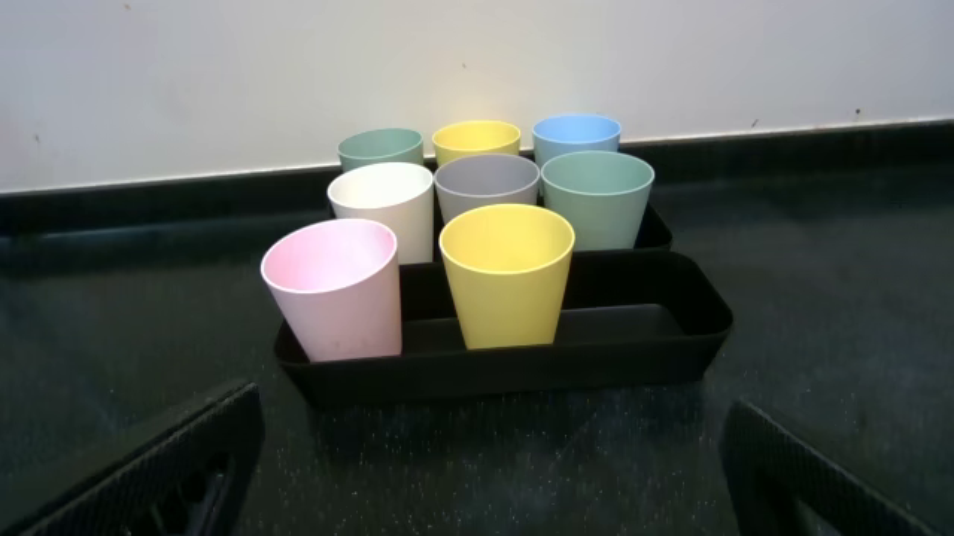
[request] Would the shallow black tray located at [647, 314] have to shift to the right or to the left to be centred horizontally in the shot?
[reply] Left.
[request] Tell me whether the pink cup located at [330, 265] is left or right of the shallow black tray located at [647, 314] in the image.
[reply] Left.
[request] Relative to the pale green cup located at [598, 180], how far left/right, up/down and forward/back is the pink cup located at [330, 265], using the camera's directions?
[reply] 20.0 centimeters left, 7.1 centimeters down and 8.2 centimeters back.
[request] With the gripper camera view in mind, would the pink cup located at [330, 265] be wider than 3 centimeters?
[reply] Yes.
